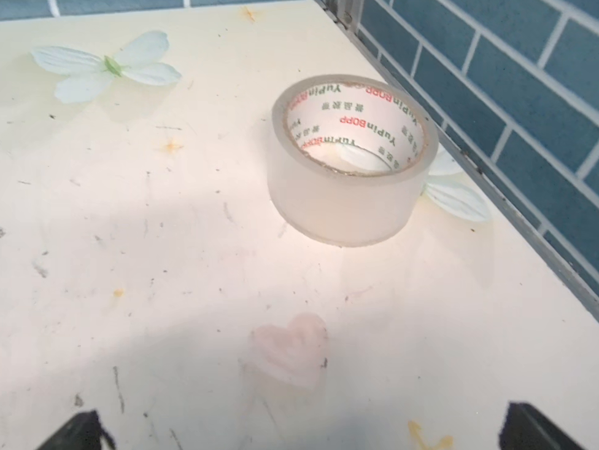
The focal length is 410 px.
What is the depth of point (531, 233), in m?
0.305
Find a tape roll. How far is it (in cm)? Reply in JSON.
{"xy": [342, 119], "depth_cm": 28.0}
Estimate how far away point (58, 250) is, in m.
0.214
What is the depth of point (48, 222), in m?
0.225
